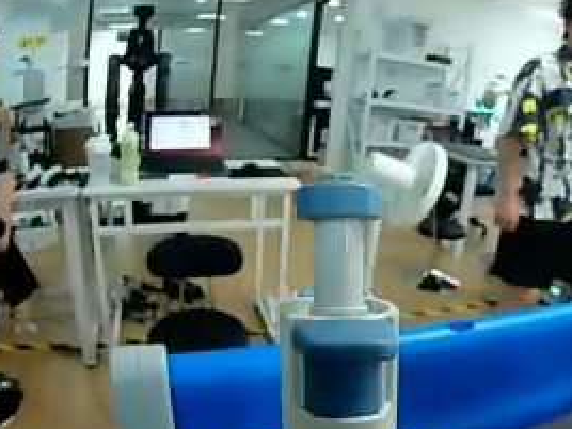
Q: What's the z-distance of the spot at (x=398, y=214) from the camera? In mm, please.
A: It's about 1601 millimeters away.
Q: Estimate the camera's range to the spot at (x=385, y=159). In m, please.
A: Around 1.569 meters.
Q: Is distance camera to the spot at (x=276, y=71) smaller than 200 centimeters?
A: no
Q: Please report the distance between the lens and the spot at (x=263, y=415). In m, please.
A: Approximately 0.165 meters.
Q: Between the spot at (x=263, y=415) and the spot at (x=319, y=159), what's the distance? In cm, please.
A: Just about 560.8 centimeters.
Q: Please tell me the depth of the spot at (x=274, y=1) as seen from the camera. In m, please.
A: Somewhere near 5.399 meters.
